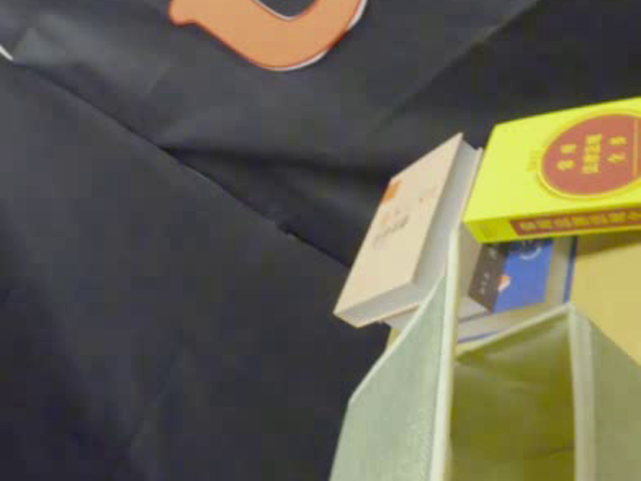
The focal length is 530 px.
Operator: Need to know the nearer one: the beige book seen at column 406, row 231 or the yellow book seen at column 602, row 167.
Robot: The yellow book
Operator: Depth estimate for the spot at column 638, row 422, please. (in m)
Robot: 0.221m
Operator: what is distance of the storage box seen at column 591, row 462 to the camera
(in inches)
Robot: 7.1in
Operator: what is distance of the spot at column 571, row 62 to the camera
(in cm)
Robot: 62.6cm
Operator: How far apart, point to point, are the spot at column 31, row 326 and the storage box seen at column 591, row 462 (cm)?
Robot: 93.6cm
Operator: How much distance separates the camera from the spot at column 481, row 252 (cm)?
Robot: 54.4cm
